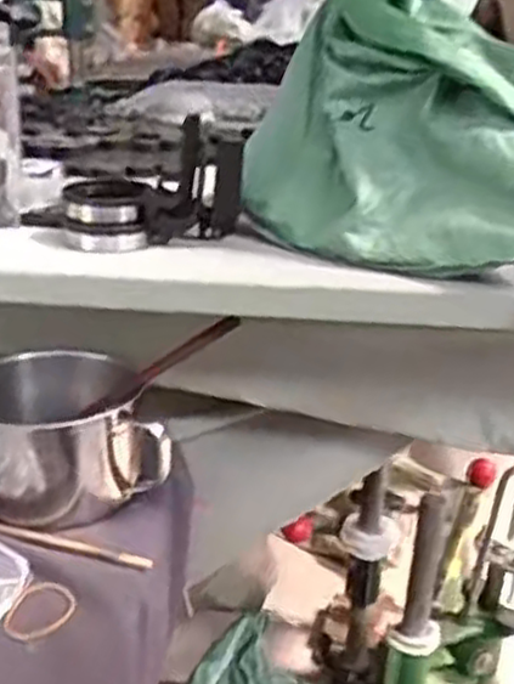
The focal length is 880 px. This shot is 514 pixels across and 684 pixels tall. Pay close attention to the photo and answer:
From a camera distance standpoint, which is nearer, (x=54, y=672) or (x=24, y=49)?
(x=54, y=672)

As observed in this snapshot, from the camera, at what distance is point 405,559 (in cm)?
136.5

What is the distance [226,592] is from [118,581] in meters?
0.728

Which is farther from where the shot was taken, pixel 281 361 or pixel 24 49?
pixel 24 49

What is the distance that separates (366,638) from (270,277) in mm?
764

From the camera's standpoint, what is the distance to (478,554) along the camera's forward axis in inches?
40.25

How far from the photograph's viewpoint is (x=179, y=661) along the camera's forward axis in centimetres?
123.7

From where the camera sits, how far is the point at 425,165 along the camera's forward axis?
61.1cm

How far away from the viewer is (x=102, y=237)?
65.4 centimetres

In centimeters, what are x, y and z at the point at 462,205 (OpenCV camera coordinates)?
(13.8, -9.1, 59.0)

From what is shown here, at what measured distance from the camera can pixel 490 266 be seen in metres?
0.578

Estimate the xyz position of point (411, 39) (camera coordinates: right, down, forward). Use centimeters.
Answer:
(10.3, -20.1, 58.4)

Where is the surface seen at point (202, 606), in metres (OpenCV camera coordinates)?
(-0.080, 0.387, 1.281)

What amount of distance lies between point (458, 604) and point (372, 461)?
315 millimetres

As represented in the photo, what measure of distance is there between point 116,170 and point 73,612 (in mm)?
536

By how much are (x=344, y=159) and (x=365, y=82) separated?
5.6 centimetres

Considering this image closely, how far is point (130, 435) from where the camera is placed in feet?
2.091

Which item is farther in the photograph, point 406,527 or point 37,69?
point 37,69

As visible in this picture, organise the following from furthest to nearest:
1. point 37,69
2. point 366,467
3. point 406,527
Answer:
point 37,69, point 406,527, point 366,467

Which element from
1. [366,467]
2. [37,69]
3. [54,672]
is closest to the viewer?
[54,672]

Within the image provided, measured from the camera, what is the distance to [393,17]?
0.584m

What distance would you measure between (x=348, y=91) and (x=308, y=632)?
0.880 meters

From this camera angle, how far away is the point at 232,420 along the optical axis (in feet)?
2.717
